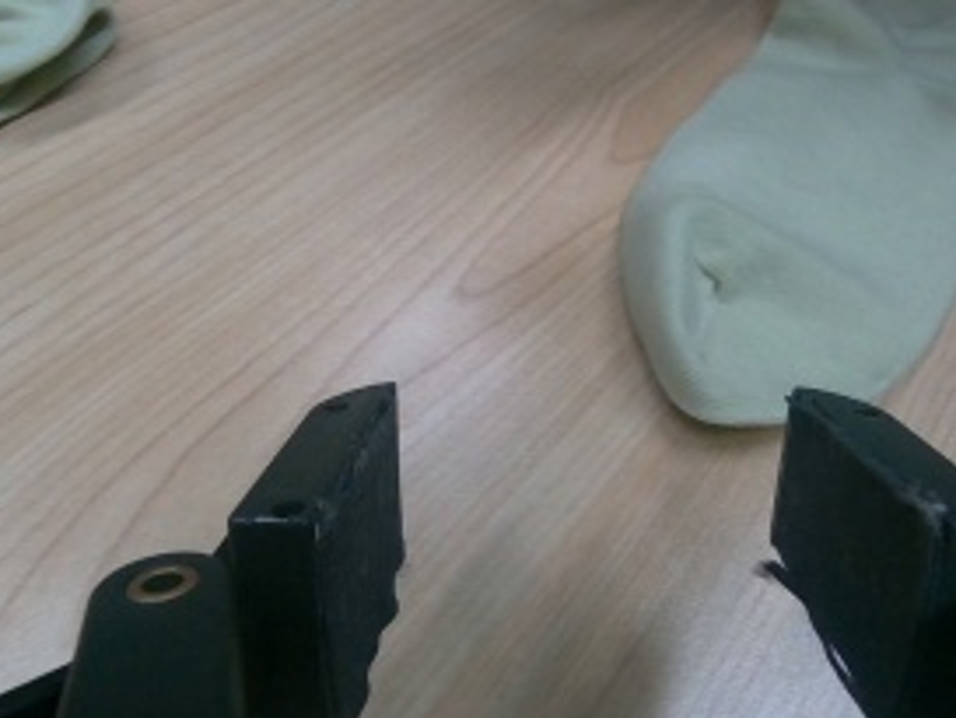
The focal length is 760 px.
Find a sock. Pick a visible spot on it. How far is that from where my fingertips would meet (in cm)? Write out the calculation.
Where the fingertips would meet: at (586, 471), depth: about 11.4 cm
Sock: at (817, 194), depth: about 18.8 cm
Ahead = object depth - fingertip depth = 18.8 - 11.4 = 7.4 cm
Right of the fingertips: about 6.4 cm
Down from the fingertips: about -6.4 cm
Total distance = sqrt(ahead^2 + right^2 + down^2) = sqrt(7.4^2 + 6.4^2 + (-6.4)^2) = 11.7 cm
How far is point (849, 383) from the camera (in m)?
0.153
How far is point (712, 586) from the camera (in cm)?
12.8
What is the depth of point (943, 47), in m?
0.233
